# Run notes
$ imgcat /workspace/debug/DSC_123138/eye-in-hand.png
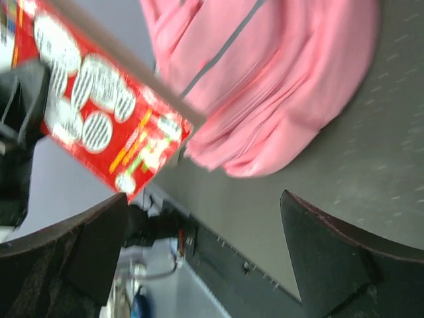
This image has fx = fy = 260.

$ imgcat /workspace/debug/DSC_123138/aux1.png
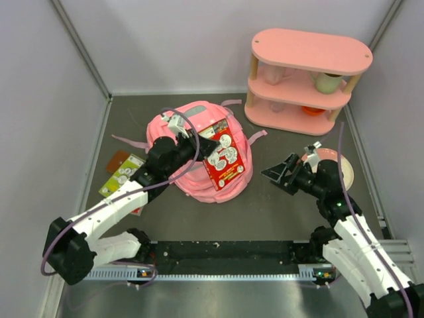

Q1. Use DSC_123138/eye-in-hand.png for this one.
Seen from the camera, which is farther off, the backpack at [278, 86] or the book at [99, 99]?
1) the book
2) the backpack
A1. 2

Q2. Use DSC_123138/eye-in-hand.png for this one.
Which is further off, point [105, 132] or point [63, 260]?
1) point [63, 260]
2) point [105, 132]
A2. 2

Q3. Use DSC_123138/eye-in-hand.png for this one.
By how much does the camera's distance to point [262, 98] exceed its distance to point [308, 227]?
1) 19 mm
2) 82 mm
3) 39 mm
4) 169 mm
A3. 4

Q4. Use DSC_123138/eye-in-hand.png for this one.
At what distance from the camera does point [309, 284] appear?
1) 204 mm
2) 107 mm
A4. 2

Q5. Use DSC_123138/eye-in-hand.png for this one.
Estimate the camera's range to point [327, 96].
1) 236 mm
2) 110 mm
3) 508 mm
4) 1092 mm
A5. 1

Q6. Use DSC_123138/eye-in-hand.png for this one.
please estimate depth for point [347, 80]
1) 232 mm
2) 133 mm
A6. 1

